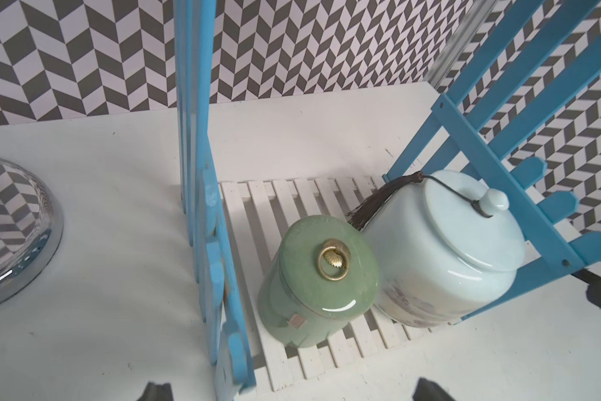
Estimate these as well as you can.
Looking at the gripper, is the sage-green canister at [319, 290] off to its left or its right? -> Right
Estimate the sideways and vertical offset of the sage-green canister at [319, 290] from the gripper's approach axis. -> Right: 2.8 cm / down: 4.0 cm
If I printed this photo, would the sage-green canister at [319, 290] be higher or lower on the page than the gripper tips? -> Higher
